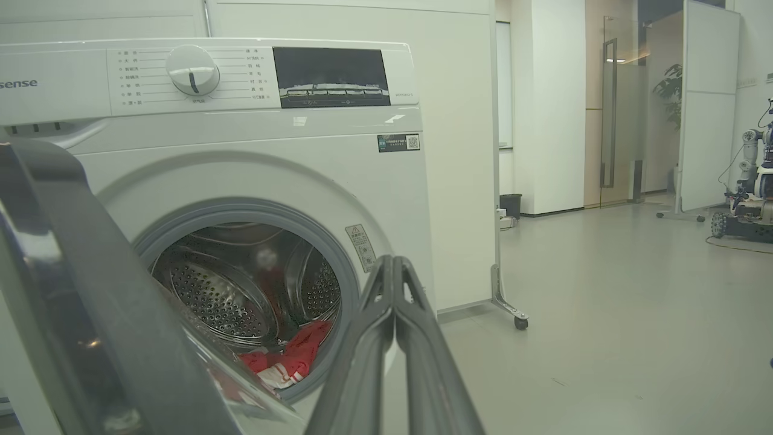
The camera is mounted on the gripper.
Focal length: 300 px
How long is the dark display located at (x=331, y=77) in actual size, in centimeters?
14.5cm.

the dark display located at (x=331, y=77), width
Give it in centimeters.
8.0cm.

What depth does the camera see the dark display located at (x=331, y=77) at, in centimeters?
39.3cm.

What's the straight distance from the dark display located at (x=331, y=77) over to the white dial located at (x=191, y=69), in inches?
6.6in.

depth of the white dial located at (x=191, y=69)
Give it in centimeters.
33.9cm.

